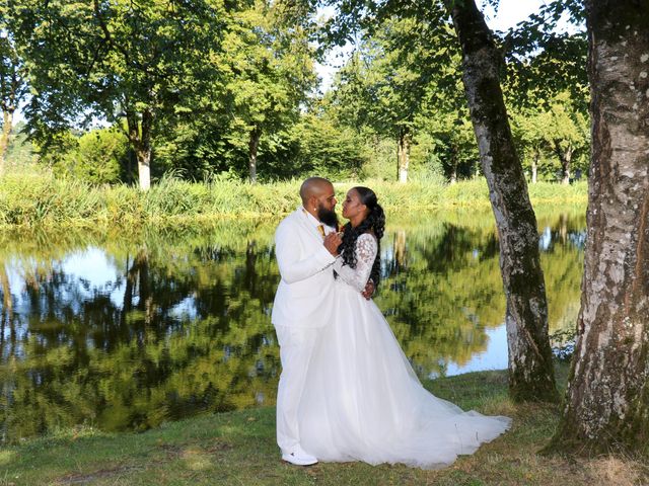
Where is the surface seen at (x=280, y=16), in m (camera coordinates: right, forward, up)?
(-0.65, 8.97, 3.36)

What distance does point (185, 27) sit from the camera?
10672 millimetres

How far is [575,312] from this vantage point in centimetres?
1566

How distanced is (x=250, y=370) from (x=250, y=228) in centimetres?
2243

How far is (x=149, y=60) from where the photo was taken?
10.8 m

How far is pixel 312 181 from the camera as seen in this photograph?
16.4 ft

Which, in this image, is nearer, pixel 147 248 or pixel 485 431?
pixel 485 431

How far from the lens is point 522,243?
5.97 meters

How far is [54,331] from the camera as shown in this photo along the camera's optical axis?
1318 centimetres

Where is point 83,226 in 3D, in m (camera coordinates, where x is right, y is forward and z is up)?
(-12.06, 30.28, 0.84)

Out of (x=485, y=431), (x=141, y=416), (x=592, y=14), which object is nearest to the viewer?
(x=592, y=14)

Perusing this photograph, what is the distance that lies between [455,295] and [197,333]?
793 centimetres

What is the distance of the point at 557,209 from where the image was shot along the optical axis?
53.1m

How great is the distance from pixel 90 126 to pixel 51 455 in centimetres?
792

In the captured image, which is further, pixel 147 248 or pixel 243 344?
pixel 147 248

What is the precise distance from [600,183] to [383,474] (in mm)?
2656

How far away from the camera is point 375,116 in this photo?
1359cm

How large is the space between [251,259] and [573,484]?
19.5 meters

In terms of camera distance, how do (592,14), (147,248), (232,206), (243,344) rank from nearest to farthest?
(592,14) → (243,344) → (147,248) → (232,206)

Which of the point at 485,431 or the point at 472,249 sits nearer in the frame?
the point at 485,431

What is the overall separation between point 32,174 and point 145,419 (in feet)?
85.0

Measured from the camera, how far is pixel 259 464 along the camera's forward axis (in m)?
5.01

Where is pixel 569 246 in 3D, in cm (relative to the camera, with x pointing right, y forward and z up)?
(1120, 2766, -16)
